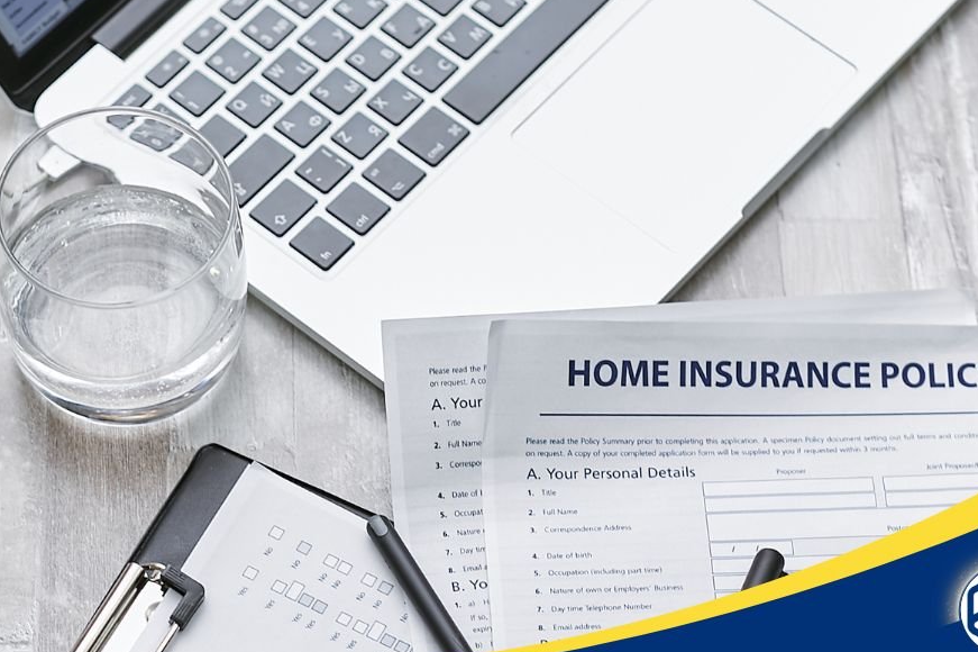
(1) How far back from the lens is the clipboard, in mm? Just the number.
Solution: 757
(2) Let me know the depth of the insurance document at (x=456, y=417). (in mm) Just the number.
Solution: 786
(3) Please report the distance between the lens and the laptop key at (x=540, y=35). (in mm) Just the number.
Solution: 860
